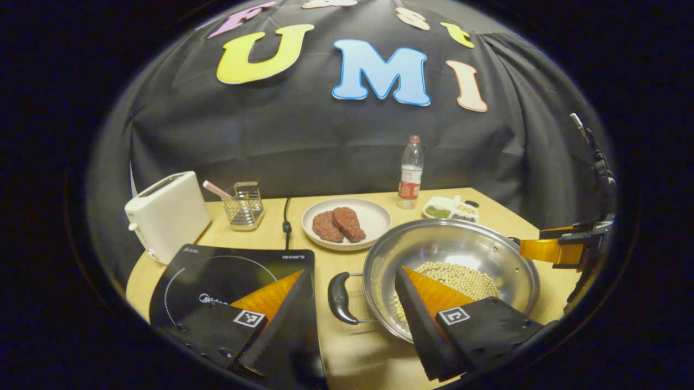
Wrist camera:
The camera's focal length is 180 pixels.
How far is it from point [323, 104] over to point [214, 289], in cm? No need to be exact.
That's roughly 59 cm.

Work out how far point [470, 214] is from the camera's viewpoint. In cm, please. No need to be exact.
Close to 41 cm.

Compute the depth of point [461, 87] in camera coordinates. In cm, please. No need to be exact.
Its depth is about 51 cm.

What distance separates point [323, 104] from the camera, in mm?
I'd say 493 mm.

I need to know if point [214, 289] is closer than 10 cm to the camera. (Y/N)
N.

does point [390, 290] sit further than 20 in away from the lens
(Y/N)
N.

